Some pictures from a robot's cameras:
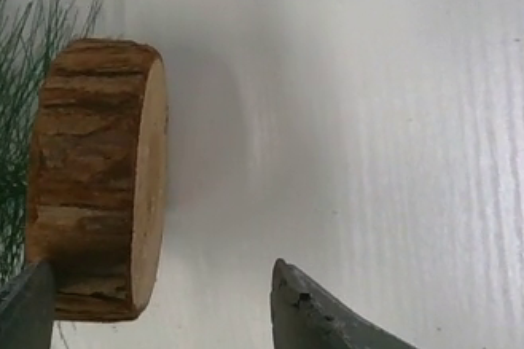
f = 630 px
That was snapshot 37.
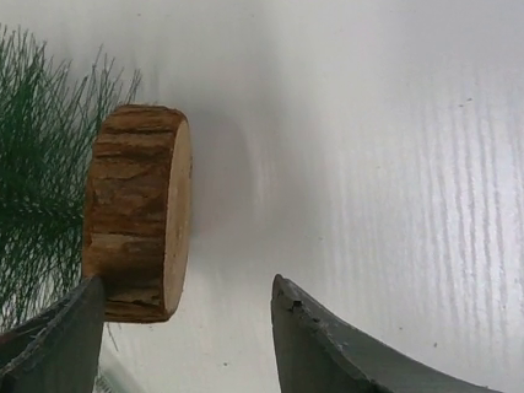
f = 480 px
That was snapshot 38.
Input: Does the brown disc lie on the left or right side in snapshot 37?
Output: left
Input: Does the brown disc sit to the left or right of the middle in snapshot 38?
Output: left
